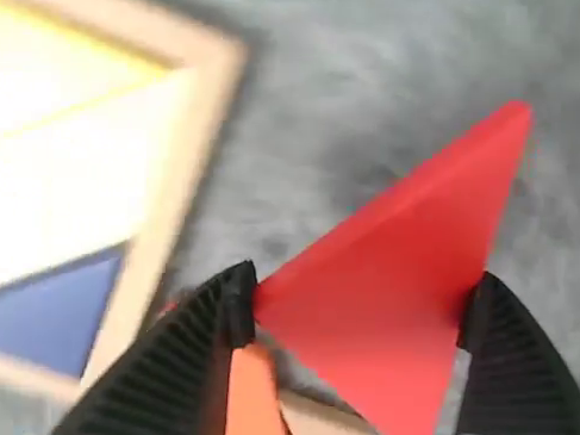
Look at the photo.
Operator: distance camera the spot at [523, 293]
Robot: 16.1cm
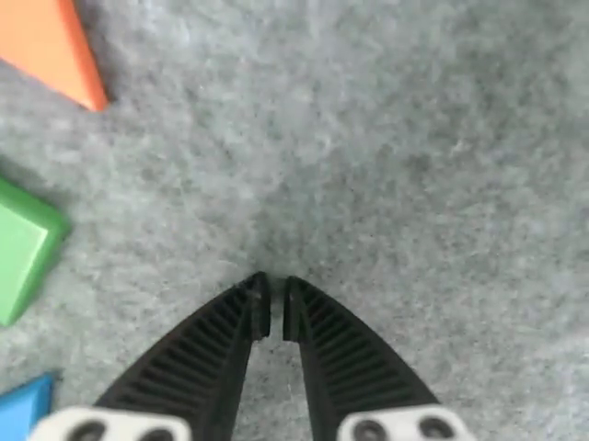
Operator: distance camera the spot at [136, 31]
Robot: 9.8cm
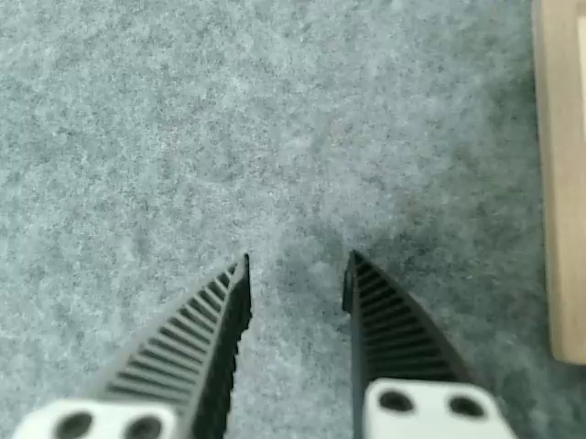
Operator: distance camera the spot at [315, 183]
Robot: 14.6cm
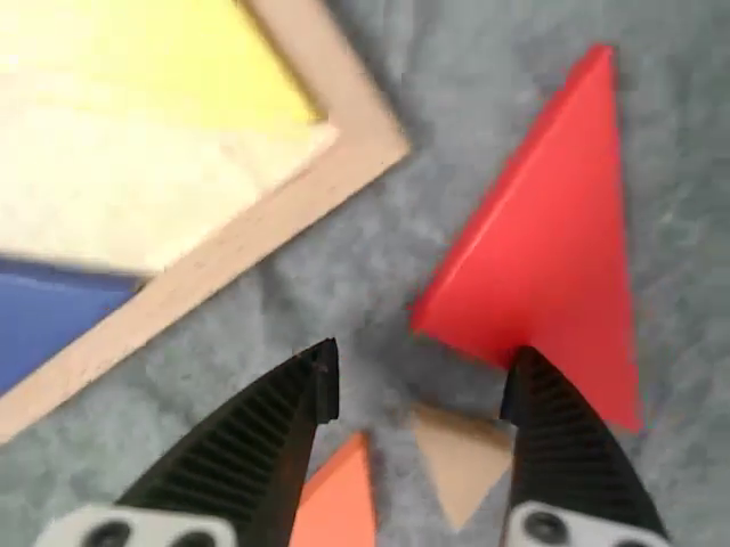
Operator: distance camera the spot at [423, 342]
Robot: 13.2cm
